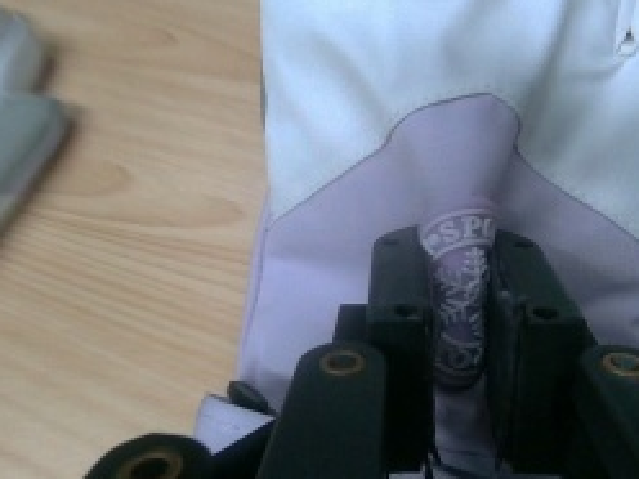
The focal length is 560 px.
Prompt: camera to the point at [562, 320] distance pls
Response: Around 0.070 m

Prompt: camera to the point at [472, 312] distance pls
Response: Around 0.091 m

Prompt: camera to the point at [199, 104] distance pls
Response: Around 0.222 m

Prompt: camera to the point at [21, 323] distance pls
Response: Around 0.203 m

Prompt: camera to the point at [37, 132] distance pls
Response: Around 0.218 m

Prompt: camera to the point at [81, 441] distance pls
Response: Around 0.179 m

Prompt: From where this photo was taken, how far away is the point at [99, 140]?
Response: Around 0.229 m

